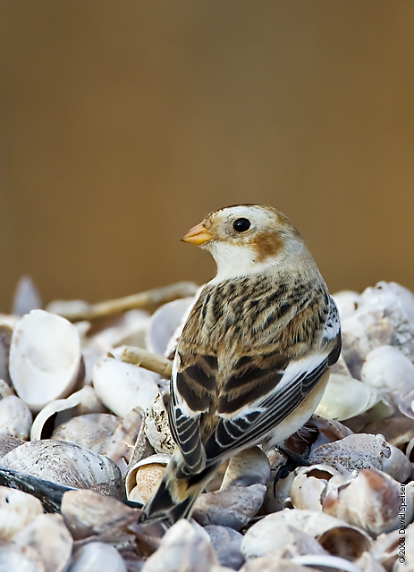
What's the distance to the broken shell fragment located at column 307, row 525 from the camera position?
Options: 65.9 centimeters | 33.1 centimeters
33.1 centimeters

What's the distance to pixel column 154, row 471 from the camera position?
Options: 95.4 centimeters | 59.7 centimeters | 37.3 centimeters | 152.6 centimeters
37.3 centimeters

What's the distance to pixel column 409, row 418 from the camera position?
Options: 44.1 centimeters | 24.4 centimeters
44.1 centimeters

What's the distance to the bird from the camera position?
Options: 14.2 centimeters | 38.1 centimeters | 8.6 centimeters | 23.2 centimeters
38.1 centimeters

